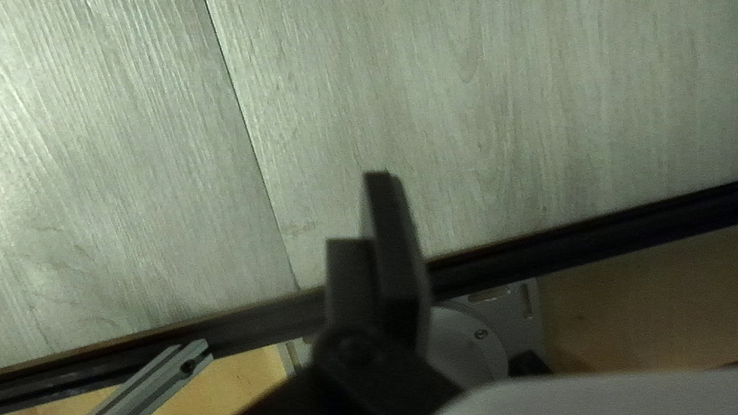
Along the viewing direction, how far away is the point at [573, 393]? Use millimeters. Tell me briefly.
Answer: Looks like 84 mm.
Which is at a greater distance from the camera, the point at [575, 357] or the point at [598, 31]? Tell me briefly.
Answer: The point at [575, 357] is the more distant one.
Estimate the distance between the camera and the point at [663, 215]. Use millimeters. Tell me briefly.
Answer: Close to 518 mm.
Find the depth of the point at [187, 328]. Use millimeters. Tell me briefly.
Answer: Maybe 520 mm.
